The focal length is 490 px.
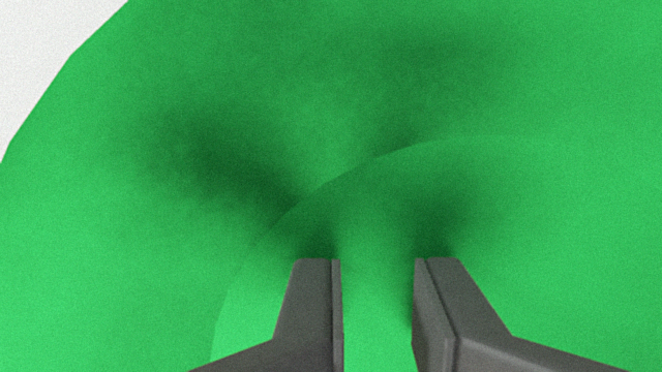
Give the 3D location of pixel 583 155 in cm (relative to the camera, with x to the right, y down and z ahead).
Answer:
(5.2, -0.6, 9.9)

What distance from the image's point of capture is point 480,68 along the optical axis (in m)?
0.089

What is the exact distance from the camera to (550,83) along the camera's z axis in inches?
3.58

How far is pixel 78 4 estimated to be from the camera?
94mm

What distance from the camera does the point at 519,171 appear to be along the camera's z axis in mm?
100

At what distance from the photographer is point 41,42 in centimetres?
9.6

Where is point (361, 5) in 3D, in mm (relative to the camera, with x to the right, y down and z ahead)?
(5, -30, 80)

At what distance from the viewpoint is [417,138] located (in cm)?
9.8

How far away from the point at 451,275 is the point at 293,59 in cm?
5.1

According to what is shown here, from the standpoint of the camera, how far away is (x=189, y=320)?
0.108m

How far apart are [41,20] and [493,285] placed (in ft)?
0.353

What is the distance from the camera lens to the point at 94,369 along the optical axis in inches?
4.07

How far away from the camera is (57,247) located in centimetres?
9.1

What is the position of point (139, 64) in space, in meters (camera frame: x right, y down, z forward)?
(-0.031, -0.020, 0.079)

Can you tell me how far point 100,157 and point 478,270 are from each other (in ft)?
0.260
